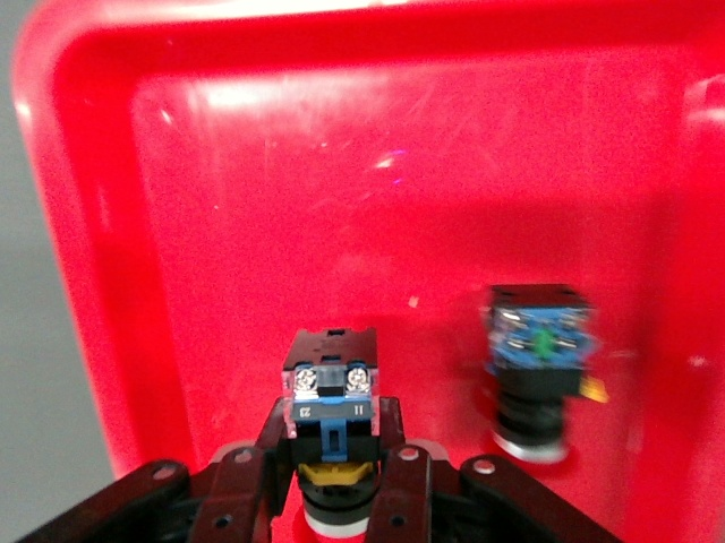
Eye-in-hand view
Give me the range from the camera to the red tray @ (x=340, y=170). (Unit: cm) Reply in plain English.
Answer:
Maybe 17.9cm.
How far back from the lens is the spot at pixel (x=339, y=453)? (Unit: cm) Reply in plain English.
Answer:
Roughly 12.5cm from the viewpoint.
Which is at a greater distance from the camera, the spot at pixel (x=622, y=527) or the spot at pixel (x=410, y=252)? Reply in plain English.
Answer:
The spot at pixel (x=622, y=527) is further.
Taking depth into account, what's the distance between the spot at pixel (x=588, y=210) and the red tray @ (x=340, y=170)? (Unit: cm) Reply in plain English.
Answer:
It comes to 10.1cm.
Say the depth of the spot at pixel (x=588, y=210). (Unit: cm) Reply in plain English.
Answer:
Its depth is about 17.4cm.
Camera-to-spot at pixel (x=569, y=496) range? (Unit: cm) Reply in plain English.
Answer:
The depth is 21.5cm.
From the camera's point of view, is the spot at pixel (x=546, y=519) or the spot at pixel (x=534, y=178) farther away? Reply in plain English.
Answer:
The spot at pixel (x=534, y=178) lies farther out.
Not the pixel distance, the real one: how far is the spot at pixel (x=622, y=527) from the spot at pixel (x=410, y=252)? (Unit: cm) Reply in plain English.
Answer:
17.5cm
